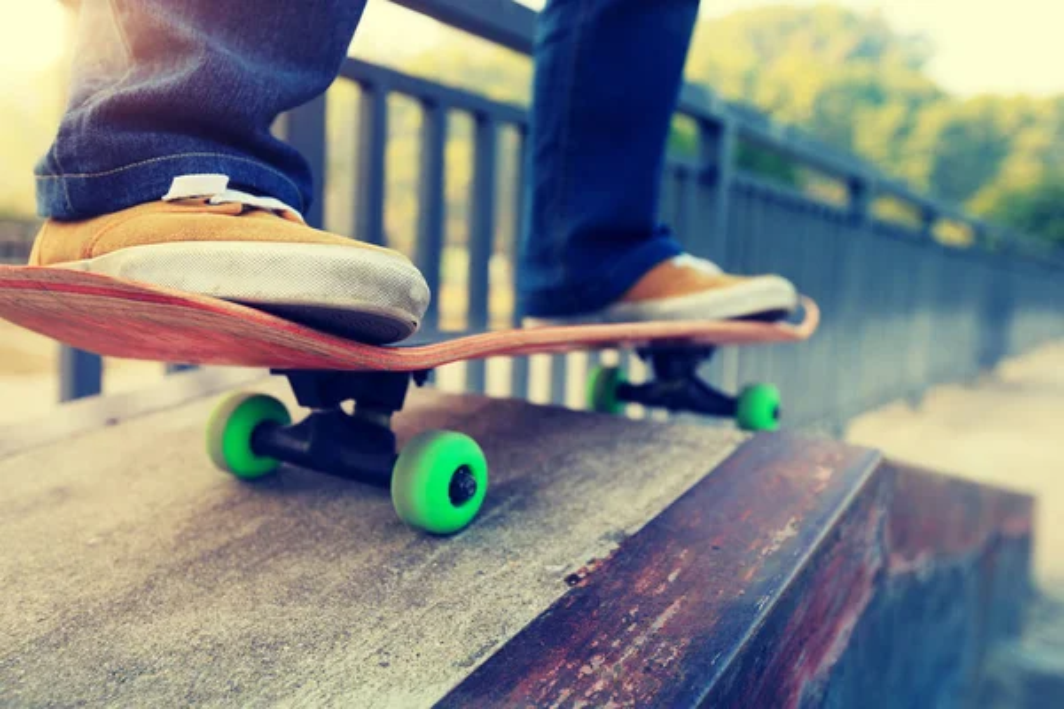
The z-distance from the camera to the white shoelace @ 222,194 is 27.0 inches.
Edge to edge, the vertical metal bar @ 481,238 spans 1.1 inches.
